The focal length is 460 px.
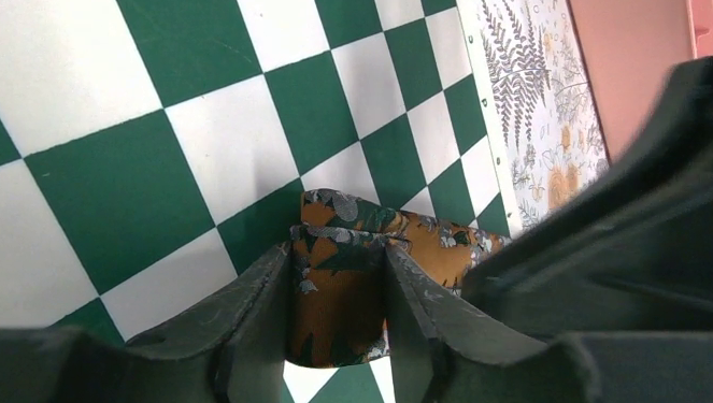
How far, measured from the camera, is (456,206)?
0.247 m

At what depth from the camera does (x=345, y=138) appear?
182 millimetres

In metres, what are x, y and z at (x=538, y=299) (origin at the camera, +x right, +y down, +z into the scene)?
(0.053, 0.029, 0.137)

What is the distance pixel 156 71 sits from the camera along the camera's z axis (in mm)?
124

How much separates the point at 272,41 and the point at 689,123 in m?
0.143

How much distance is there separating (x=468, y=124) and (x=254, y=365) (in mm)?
207

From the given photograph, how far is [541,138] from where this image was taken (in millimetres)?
349

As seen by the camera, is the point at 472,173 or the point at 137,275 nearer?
the point at 137,275

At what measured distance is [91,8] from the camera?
0.112 meters

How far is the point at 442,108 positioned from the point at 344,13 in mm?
79

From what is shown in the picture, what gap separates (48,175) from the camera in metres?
0.104

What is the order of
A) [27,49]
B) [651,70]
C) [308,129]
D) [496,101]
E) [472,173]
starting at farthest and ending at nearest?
[651,70] > [496,101] > [472,173] > [308,129] > [27,49]

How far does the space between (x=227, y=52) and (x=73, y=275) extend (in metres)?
0.077

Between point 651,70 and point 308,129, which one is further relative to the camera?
point 651,70

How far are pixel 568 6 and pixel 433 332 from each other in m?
0.416

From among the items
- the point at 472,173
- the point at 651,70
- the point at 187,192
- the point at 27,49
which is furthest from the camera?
the point at 651,70

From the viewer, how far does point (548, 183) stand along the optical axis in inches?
14.18

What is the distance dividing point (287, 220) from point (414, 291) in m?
0.068

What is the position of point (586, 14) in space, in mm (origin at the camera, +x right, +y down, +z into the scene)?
(198, -161, 399)

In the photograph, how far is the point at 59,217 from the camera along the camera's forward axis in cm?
10.6

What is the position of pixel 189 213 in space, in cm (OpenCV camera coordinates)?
(-4.8, 0.3, 13.1)

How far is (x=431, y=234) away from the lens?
0.205 metres
